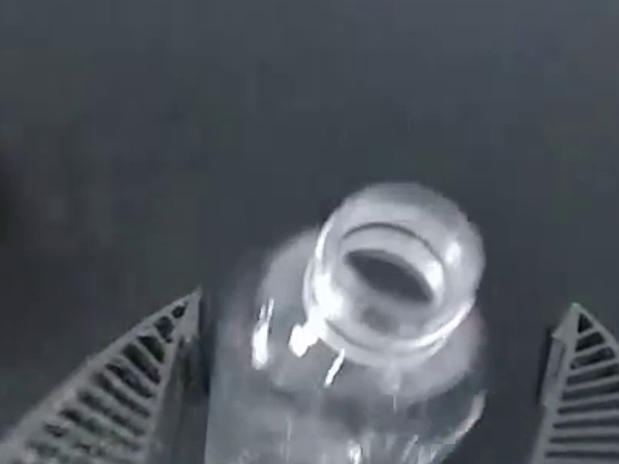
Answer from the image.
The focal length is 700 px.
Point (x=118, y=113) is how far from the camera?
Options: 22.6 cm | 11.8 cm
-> 22.6 cm
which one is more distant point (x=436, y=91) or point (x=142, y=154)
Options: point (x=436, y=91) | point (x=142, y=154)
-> point (x=436, y=91)
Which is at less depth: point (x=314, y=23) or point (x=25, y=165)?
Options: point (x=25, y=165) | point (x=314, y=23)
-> point (x=25, y=165)
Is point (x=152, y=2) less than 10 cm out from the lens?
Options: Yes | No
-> No
